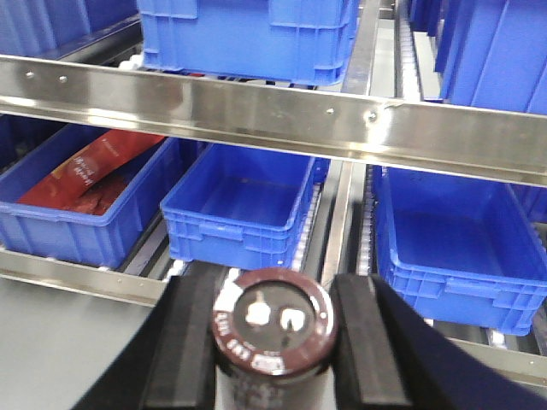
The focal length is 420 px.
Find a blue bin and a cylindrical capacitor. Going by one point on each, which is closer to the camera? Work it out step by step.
Blue bin: at (460, 251), depth: about 114.6 cm
Cylindrical capacitor: at (274, 320), depth: about 9.8 cm
Depths: 9.8 < 114.6
Closer: cylindrical capacitor
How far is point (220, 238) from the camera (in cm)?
102.0
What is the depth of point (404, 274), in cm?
89.3
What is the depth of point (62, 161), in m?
1.236
